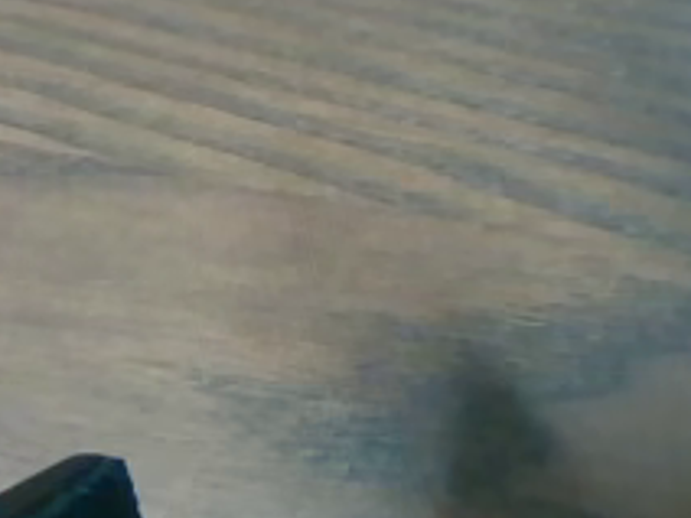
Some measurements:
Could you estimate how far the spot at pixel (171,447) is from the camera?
It's about 7.6 inches away.
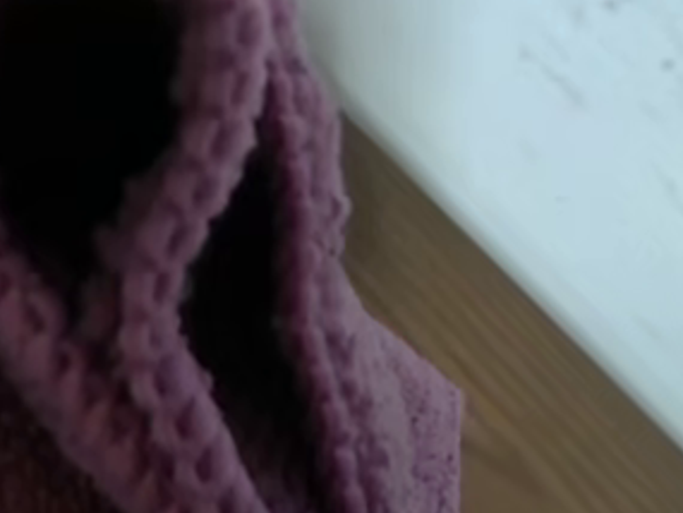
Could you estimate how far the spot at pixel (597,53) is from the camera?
It's about 10.6 inches away.
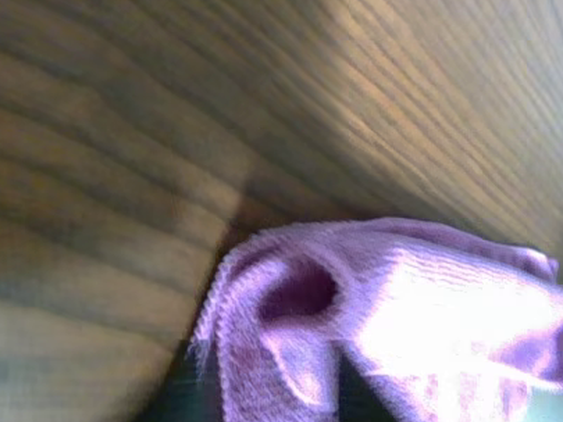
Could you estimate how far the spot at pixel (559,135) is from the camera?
It's about 10.8 inches away.
